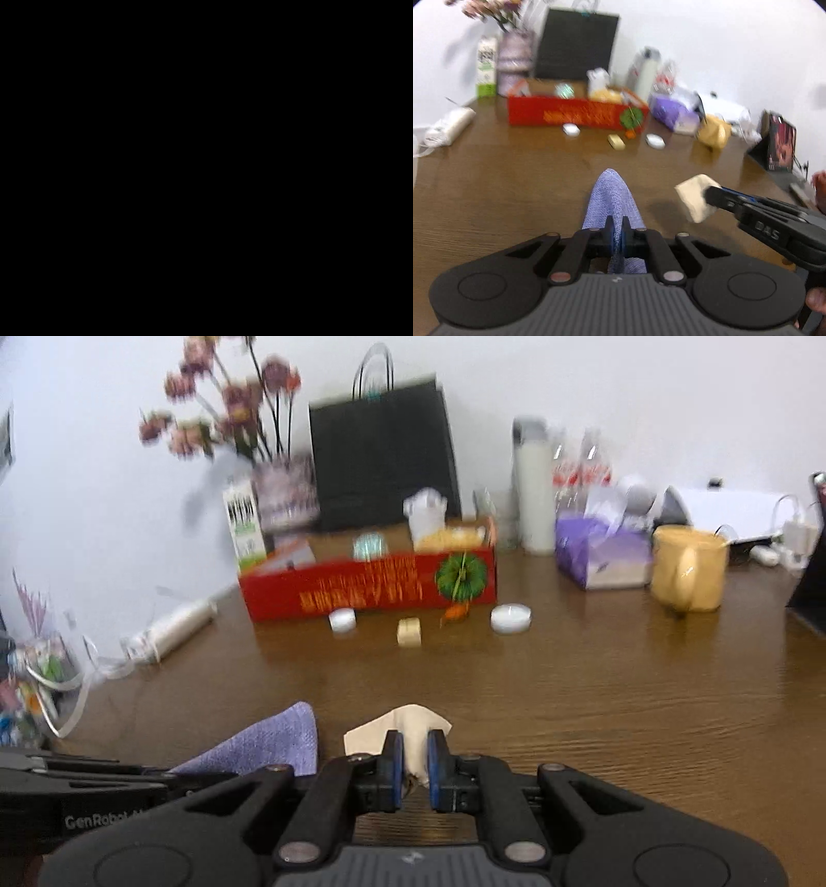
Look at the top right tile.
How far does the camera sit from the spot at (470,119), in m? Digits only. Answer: 0.355
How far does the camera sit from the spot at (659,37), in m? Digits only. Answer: 0.628
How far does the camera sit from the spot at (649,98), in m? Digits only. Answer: 0.662
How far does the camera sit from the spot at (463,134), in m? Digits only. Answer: 0.305
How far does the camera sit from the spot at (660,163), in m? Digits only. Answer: 0.358
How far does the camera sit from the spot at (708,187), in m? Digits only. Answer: 0.202
